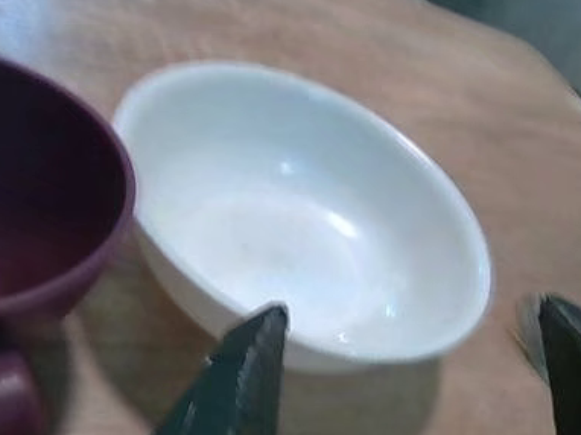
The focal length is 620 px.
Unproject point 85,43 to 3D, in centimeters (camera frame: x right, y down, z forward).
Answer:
(-10.3, -8.9, 33.2)

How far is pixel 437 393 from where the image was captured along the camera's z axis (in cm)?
25.2

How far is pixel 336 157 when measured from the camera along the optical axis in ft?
0.968

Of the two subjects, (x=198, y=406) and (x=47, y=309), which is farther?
(x=47, y=309)

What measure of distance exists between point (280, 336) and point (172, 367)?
121 millimetres

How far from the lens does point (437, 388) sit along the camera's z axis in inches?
9.97

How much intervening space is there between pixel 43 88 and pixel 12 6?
16.8 centimetres

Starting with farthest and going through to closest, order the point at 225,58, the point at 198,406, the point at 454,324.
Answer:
the point at 225,58 → the point at 454,324 → the point at 198,406

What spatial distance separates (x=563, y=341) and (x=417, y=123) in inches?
13.98

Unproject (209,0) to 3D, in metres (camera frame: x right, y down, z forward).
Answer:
(-0.054, -0.146, 0.431)

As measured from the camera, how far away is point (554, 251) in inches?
14.88

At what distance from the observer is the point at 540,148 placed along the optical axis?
49.4 centimetres

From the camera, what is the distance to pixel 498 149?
453 mm

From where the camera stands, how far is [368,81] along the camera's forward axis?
443 millimetres

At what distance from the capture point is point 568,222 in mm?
416

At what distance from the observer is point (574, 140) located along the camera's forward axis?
1.787ft

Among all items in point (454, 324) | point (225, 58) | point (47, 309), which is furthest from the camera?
point (225, 58)

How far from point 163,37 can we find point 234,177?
0.440 feet

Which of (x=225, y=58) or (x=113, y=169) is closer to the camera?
(x=113, y=169)

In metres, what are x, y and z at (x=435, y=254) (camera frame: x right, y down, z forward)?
(0.063, 0.016, 0.262)

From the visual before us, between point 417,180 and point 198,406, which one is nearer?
point 198,406

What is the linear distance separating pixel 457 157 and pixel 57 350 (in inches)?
11.69
